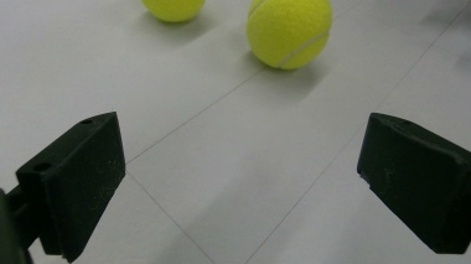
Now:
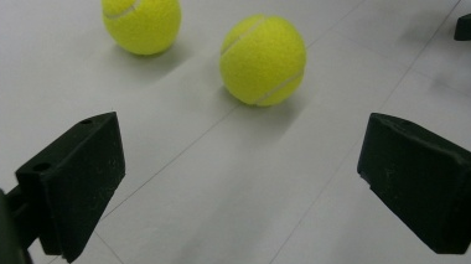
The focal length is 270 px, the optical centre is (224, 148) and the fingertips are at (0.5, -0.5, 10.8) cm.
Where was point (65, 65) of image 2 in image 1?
[96, 29]
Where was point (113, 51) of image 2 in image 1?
[143, 18]
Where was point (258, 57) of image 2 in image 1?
[287, 13]
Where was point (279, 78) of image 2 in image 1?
[306, 35]
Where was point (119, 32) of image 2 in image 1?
[151, 1]
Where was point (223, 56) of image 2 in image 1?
[251, 16]
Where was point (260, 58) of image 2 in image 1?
[289, 15]
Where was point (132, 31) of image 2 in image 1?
out of view
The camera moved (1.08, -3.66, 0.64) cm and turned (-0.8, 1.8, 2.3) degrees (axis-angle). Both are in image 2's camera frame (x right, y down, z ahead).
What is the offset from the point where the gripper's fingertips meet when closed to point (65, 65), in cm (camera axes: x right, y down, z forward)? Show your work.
In image 1: (96, 29)
Lens distortion: small
With the camera's turn undone = (96, 29) rotated by (0.8, -1.8, -2.3) degrees = (80, 28)
Shift in y = 28 − 65 = -37 px
Pixels from centre = 28 − 148 = -120 px
Depth = (focal length × move down − pixels from centre × move ahead) ÷ shift = (270 × (-3.66) − (-120) × 0.64) ÷ (-37) = (-988.2 − (-76.8)) ÷ (-37) = -911.4 ÷ (-37) = 24.6 cm
Right of the camera ≈ -14.7 cm
Down from the camera ≈ -7.7 cm
From the fingertips = (right, down, depth) − fingertips = (-14.7, -7.7, 24.6) − (0.5, -0.5, 10.8) = (-15.2, -7.2, 13.8) cm
If I closed now, would that point be between the fingertips? no
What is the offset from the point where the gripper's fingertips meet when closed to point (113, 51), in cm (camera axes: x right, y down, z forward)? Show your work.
In image 1: (143, 18)
Lens distortion: small
With the camera's turn undone = (143, 18) rotated by (0.8, -1.8, -2.3) degrees = (128, 16)
Shift in y = 16 − 51 = -35 px
Pixels from centre = 16 − 148 = -132 px
Depth = (focal length × move down − pixels from centre × move ahead) ÷ shift = (270 × (-3.66) − (-132) × 0.64) ÷ (-35) = (-988.2 − (-84.48)) ÷ (-35) = -903.72 ÷ (-35) = 25.8 cm
Right of the camera ≈ -10.7 cm
Down from the camera ≈ -9.4 cm
From the fingertips = (right, down, depth) − fingertips = (-10.7, -9.4, 25.8) − (0.5, -0.5, 10.8) = (-11.2, -8.9, 15.0) cm
If I closed now, would that point be between the fingertips? no
